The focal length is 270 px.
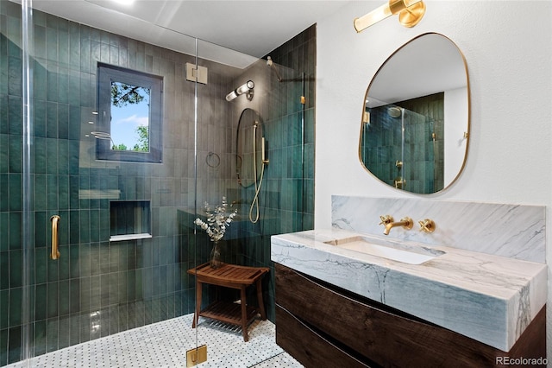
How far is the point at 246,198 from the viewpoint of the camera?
82.0 inches

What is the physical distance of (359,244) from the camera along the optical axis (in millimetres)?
1532

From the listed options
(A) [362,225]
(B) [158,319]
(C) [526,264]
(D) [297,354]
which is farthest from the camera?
(B) [158,319]

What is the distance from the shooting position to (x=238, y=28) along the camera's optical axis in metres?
2.09

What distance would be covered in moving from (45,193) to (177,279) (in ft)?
3.43

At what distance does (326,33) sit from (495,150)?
1.35m

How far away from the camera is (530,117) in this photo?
1057 millimetres

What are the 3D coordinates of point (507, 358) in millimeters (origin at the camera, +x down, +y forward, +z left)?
(467, 723, -623)

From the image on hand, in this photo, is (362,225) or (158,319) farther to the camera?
(158,319)

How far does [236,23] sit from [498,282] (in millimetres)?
2155

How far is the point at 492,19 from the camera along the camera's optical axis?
1151 mm

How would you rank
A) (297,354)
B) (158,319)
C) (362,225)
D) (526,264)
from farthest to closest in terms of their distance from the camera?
(158,319) > (362,225) > (297,354) > (526,264)

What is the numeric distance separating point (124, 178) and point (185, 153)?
446 millimetres

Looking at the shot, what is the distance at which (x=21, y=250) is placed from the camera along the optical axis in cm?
170

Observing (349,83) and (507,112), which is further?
(349,83)

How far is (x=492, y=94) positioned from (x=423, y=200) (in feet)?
1.81

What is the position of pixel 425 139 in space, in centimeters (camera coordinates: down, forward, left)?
(-23, 141, -79)

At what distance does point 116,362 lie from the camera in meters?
1.73

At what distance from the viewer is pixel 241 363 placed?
1.80m

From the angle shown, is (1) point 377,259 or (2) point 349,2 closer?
(1) point 377,259

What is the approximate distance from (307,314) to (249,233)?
927 mm

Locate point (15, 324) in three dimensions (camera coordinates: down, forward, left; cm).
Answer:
(88, 169, 164)

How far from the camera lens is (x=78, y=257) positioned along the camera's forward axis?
5.95 feet
